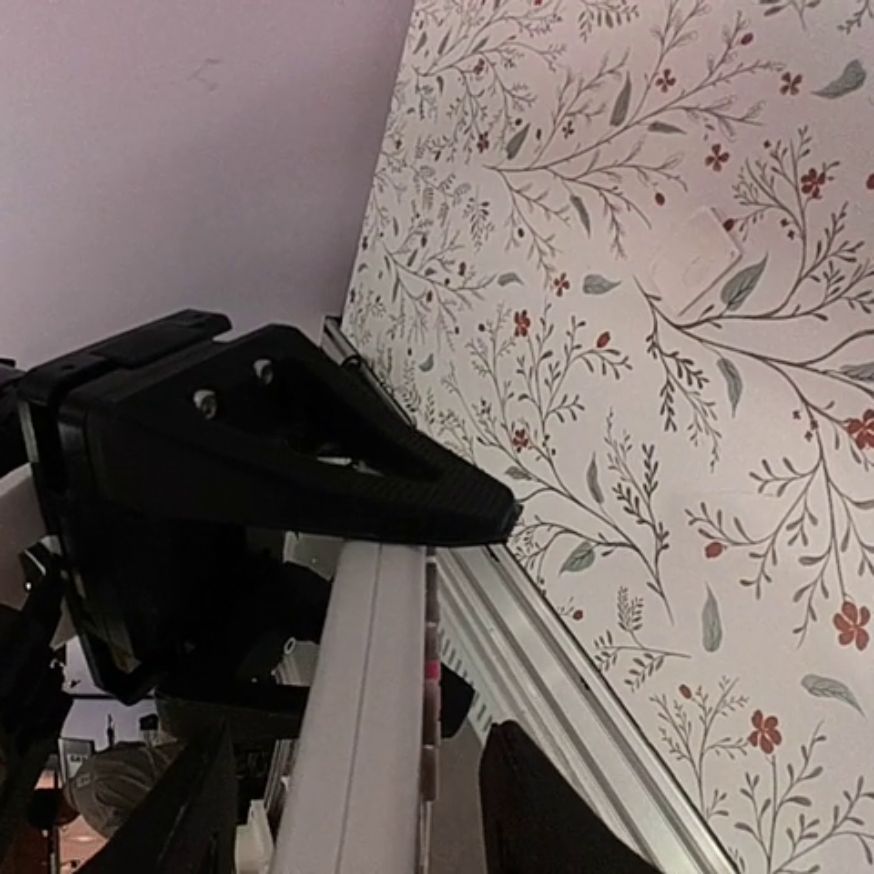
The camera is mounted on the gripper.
<question>Give a pixel on the small flat white cover plate, and its distance along the optical axis in cm.</question>
<answer>(x=701, y=255), 25.4 cm</answer>
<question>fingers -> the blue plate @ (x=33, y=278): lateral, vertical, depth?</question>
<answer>Can't see any blue plate.</answer>
